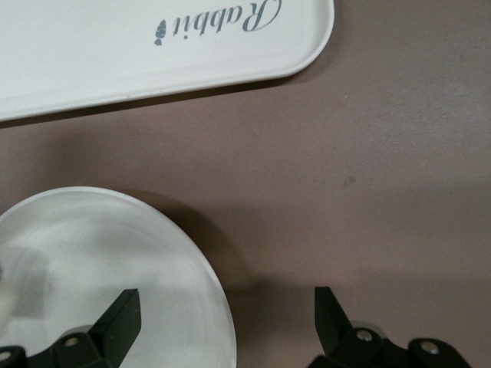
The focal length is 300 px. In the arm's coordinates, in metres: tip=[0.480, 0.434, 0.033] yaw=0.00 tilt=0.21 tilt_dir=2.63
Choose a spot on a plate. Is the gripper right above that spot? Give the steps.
Plate: at (79, 244)
Where the gripper would land: (239, 275)
Offset right in the picture: about -0.113 m
Offset up in the picture: about 0.018 m
Picture right, in the arm's axes = (cos(yaw), sin(yaw)) = (cos(0.00), sin(0.00)) = (1.000, 0.000)
Picture up, in the arm's axes = (-sin(yaw), cos(yaw)) = (0.000, 1.000)
Move = offset right * picture right + offset up * picture up = -0.113 * (1.000, 0.000) + 0.018 * (0.000, 1.000) = (-0.113, 0.018) m
Target = tip + move = (0.480, 0.434) + (-0.113, 0.018) = (0.367, 0.452) m
Distance to move = sqrt((-0.113)^2 + 0.018^2) = 0.114 m
Lined up (within 0.02 m)? 0.114 >= 0.02, so no
